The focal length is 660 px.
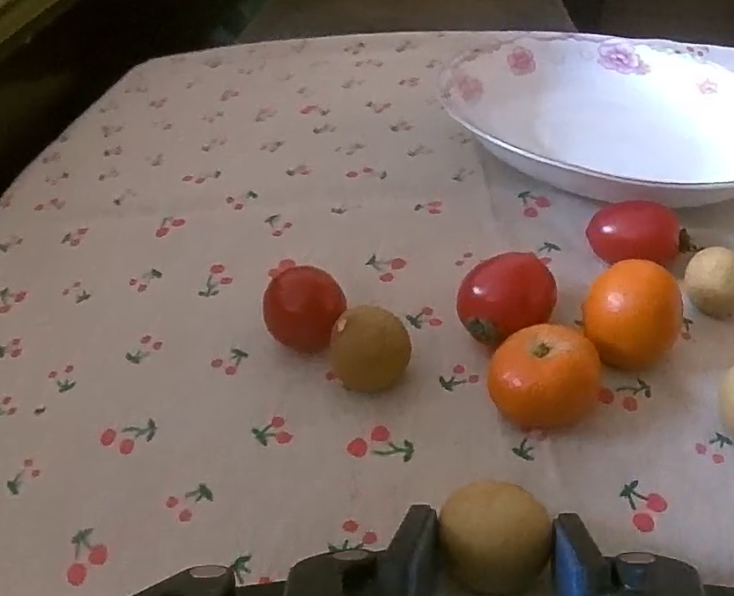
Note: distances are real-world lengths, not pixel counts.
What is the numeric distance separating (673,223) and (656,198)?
0.016 m

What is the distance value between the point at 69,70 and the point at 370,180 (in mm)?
280

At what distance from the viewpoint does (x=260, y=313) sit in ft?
0.786

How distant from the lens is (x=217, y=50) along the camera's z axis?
0.480 metres

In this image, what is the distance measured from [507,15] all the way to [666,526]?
1.547 feet

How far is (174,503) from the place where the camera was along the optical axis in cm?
18.1

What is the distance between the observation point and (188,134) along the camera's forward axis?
0.359m

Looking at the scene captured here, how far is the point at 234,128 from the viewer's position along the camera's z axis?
0.363 metres

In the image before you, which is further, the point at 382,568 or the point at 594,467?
the point at 594,467

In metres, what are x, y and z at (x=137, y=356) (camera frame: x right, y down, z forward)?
(-0.083, 0.019, 0.227)

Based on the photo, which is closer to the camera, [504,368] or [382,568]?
[382,568]

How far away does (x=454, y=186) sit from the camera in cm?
29.8

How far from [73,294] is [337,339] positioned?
0.411 feet

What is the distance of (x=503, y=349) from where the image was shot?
193 millimetres

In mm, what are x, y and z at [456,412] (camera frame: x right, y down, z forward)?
(27, 35, 200)

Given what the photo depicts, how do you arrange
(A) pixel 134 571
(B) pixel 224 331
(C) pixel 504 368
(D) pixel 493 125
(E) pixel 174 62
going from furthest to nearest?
(E) pixel 174 62 → (D) pixel 493 125 → (B) pixel 224 331 → (C) pixel 504 368 → (A) pixel 134 571

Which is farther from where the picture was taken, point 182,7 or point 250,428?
point 182,7

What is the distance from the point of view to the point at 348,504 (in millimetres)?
178

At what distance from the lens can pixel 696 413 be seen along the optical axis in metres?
0.192

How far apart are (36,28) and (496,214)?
13.50 inches

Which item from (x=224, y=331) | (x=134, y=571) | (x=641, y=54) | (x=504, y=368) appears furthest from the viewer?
(x=641, y=54)

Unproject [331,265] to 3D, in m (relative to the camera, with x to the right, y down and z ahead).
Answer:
(-0.014, -0.013, 0.258)

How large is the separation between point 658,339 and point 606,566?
109 mm
